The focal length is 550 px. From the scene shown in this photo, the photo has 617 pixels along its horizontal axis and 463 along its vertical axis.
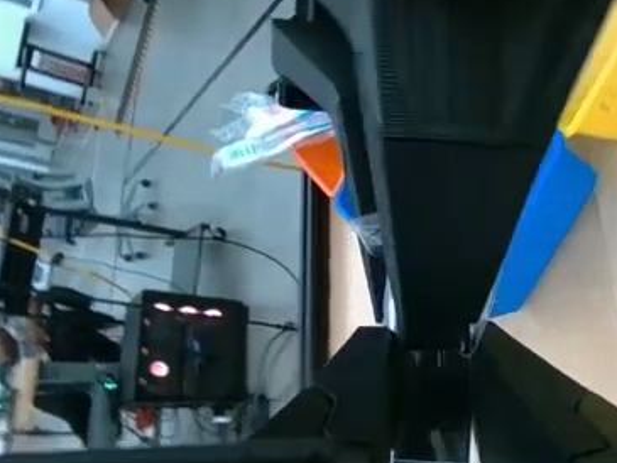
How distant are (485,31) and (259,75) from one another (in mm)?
3145

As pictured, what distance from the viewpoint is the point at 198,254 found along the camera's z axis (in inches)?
118.09

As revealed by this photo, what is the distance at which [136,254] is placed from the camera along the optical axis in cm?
393.4

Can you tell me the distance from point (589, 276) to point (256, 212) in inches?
97.37

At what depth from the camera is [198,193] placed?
11.483 feet

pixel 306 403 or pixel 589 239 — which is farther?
pixel 589 239

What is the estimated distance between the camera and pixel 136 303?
7.867ft

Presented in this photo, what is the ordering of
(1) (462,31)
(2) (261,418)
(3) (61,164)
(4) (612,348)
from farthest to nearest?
1. (3) (61,164)
2. (2) (261,418)
3. (4) (612,348)
4. (1) (462,31)

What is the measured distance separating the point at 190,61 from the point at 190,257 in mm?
1911

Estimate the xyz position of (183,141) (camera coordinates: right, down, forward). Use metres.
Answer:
(-0.783, -0.576, 3.644)

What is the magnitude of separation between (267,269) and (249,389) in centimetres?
52.4

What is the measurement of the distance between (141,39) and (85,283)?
9.596 ft

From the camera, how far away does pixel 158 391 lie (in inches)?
90.53

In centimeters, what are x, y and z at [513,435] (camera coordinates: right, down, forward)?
(2.8, 2.8, 7.2)

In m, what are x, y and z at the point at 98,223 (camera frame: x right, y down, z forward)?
(-1.162, -0.040, 3.254)

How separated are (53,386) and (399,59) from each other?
103.55 inches

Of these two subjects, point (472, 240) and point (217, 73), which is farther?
point (217, 73)

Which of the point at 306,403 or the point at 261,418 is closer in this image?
the point at 306,403

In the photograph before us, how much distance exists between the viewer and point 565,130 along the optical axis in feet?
0.761

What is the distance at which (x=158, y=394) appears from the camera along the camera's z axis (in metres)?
2.297

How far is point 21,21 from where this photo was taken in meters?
5.522

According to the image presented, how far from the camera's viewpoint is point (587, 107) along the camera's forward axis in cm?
22.7

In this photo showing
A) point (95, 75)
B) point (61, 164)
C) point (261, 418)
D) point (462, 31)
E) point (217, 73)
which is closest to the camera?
point (462, 31)
